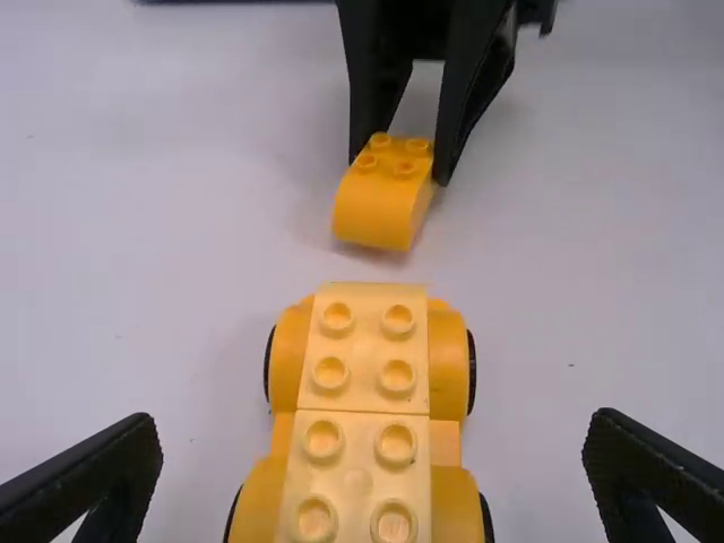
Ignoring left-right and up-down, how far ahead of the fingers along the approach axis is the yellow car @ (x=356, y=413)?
0.3 in or so.

